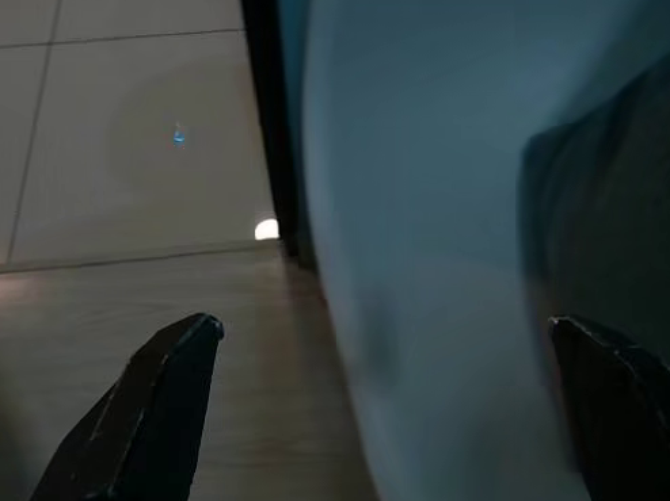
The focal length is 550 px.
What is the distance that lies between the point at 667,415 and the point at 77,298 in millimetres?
928

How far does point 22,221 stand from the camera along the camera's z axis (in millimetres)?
980

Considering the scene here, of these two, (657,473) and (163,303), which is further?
(163,303)

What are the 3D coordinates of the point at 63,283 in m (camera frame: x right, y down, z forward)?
(-0.441, 0.054, 0.899)

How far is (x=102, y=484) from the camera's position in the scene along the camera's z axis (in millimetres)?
65

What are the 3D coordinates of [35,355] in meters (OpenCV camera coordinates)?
(-0.452, 0.159, 0.833)

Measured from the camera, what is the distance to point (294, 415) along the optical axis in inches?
31.35

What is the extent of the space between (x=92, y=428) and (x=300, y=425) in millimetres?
752

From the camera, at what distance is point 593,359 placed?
9.4 centimetres

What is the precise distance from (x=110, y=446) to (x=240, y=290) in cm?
83.2

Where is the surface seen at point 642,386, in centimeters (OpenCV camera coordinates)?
(4.5, 2.0, 8.0)

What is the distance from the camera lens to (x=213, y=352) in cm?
10.8

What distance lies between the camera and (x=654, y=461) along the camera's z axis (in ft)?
0.24

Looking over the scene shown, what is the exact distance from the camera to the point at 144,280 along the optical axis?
901mm

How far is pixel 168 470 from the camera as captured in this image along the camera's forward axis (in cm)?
8.1

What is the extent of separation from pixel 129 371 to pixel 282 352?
0.76m

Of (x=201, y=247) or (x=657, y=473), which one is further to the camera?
(x=201, y=247)

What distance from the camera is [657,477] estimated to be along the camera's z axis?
7.3 centimetres

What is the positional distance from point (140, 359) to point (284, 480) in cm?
74.6

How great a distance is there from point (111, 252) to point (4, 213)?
228 mm
